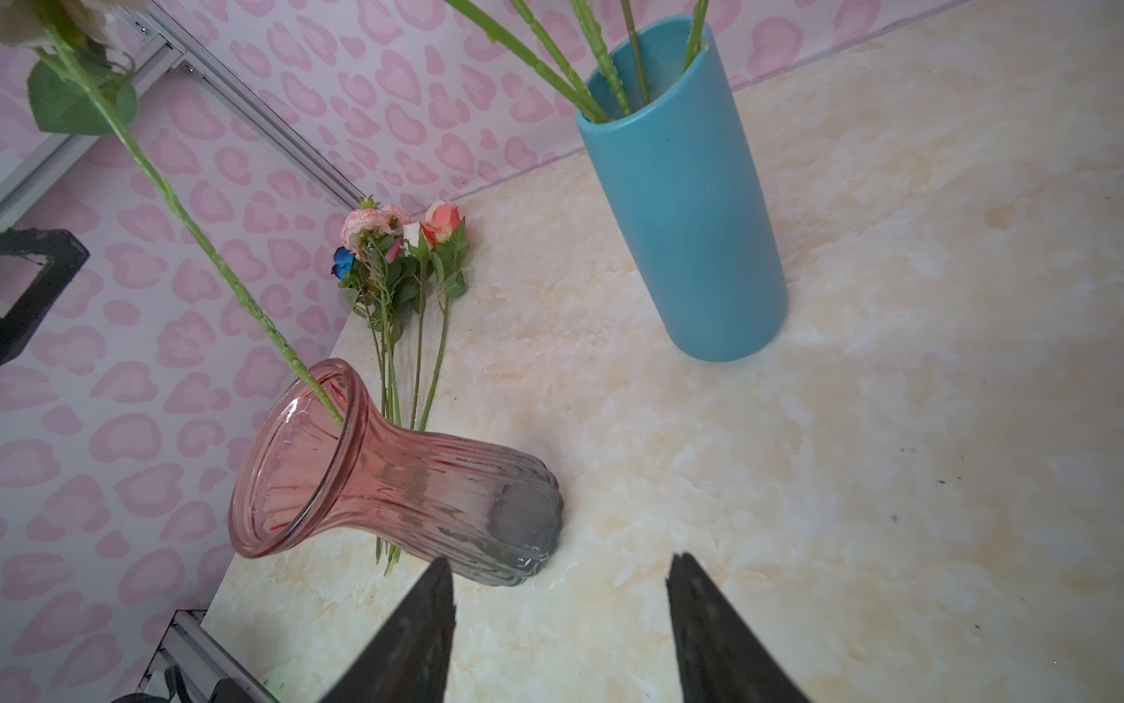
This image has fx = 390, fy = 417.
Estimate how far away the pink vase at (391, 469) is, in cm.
27.3
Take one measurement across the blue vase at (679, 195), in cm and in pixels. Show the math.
True size: about 8.1 cm
Edge pixels: (615, 218), (755, 170)
Apparent size = sqrt((755 - 615)^2 + (218 - 170)^2) = 148 px
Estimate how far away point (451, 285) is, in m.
0.59
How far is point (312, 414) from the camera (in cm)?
24.0
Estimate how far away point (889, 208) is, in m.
0.32
